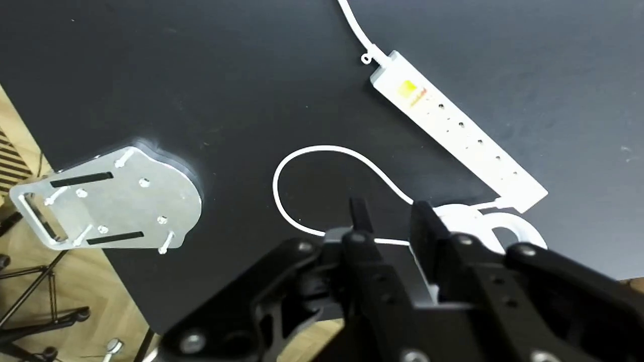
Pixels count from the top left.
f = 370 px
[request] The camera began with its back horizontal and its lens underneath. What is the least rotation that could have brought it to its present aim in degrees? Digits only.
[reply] 30
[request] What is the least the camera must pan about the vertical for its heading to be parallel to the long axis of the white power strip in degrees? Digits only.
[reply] 46
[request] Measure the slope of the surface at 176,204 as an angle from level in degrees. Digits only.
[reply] 1
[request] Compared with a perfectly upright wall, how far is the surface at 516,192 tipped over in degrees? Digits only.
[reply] 87
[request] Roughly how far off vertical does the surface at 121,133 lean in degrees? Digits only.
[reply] 90
